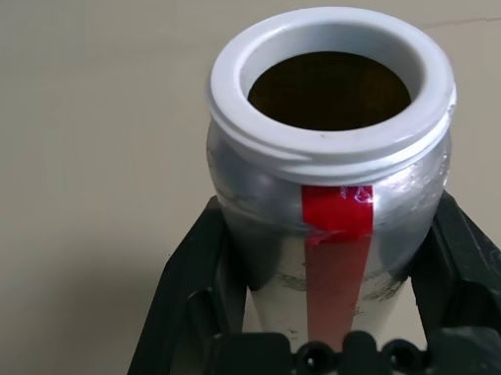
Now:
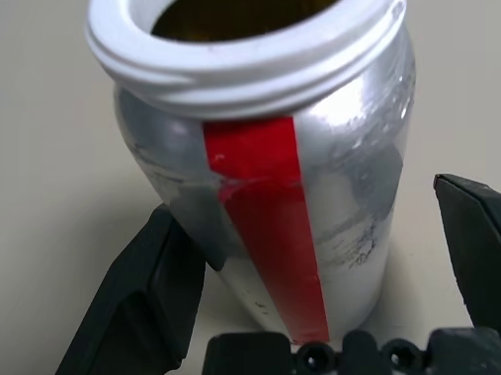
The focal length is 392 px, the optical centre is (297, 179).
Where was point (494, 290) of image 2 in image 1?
on the gripper
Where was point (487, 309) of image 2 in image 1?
on the gripper
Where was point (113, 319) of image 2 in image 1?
on the gripper
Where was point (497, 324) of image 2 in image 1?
on the gripper
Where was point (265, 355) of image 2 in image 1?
on the gripper
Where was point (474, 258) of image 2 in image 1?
on the gripper
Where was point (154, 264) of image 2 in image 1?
on the gripper
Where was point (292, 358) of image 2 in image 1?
on the gripper
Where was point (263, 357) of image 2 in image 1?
on the gripper
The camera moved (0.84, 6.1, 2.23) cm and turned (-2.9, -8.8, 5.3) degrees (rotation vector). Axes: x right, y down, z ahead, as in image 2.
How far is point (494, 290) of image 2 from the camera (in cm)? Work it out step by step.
Match in image 1: it moves with the camera, so can't triangulate
Estimated depth ≈ 8.6 cm
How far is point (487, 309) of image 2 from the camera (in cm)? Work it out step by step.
Match in image 1: it moves with the camera, so can't triangulate
Estimated depth ≈ 8.9 cm
